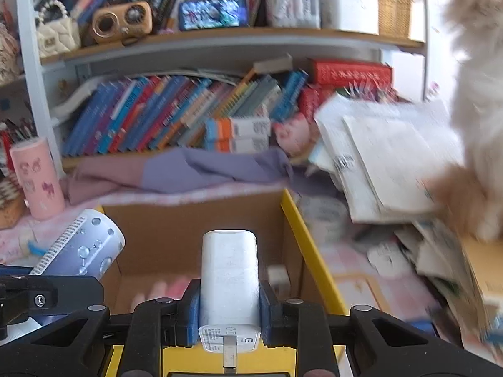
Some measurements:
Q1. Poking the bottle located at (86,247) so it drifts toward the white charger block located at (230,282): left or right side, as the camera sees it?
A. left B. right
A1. A

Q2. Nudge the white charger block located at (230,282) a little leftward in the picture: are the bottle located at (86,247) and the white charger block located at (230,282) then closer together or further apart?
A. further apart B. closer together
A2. B

